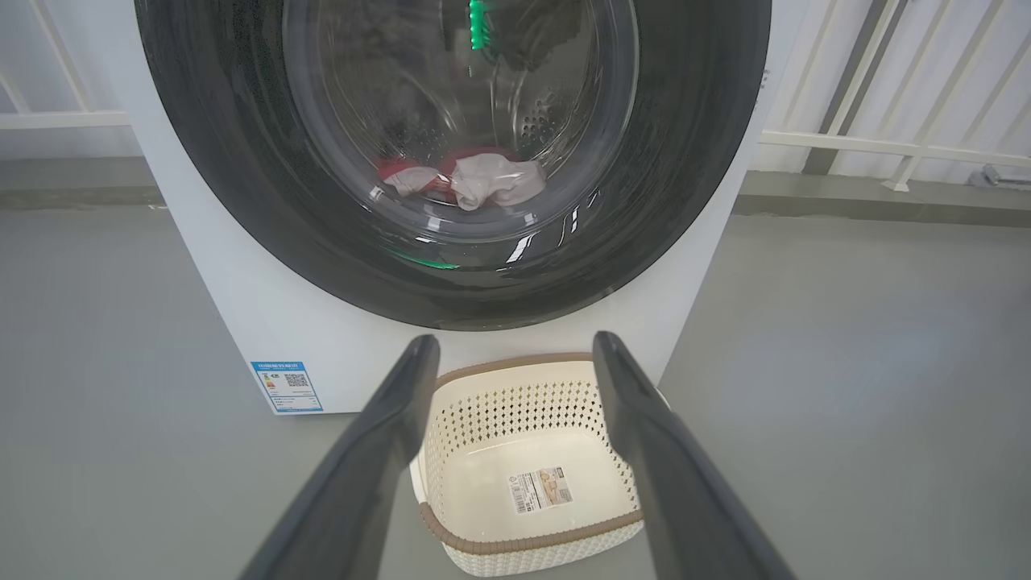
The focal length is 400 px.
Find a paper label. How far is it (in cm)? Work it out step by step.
Position in the image: (538, 488)
Edges: (511, 497), (567, 482)
Apparent span = sqrt((567 - 511)^2 + (497 - 482)^2) = 58 px
Physical span ≈ 8.3 cm
Distance = focal length * physical span / apparent span = 400 * 8.3 / 58 = 57.2 cm
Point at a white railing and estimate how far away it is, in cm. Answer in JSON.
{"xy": [918, 150], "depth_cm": 130.0}
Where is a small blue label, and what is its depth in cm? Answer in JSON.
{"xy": [284, 379], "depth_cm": 55.1}
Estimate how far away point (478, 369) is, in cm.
53.3
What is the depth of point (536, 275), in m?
0.433
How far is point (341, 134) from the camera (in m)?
0.400
